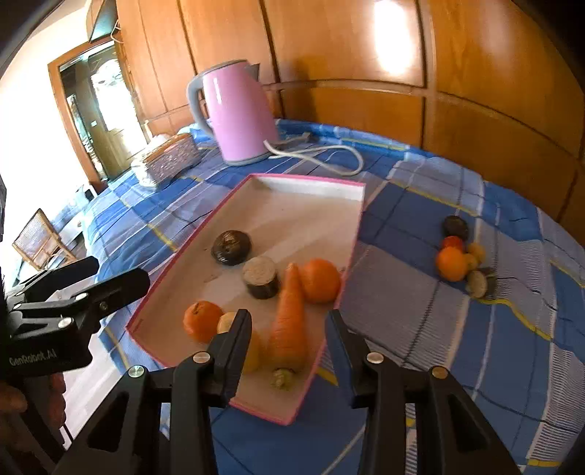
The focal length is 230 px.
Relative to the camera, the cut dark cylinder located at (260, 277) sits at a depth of 21.1cm.
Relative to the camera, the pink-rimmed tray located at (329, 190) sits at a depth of 32.0cm.
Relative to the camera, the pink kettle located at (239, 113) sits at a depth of 39.3cm.
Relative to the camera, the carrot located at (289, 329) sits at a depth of 17.1cm.
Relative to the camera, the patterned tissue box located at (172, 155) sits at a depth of 48.6cm.
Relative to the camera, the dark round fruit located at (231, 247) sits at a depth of 24.8cm.
